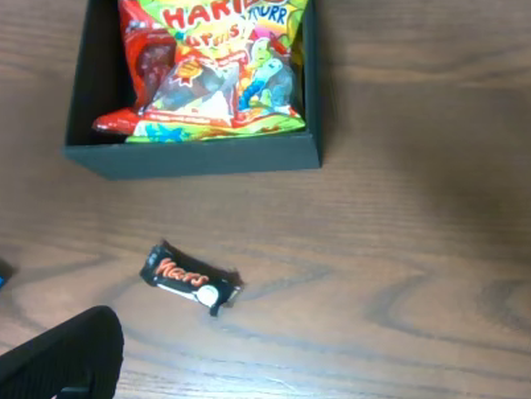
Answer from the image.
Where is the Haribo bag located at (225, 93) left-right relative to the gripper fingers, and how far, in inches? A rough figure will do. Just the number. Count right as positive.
-3
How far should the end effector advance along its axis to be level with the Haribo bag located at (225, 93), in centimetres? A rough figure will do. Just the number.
27
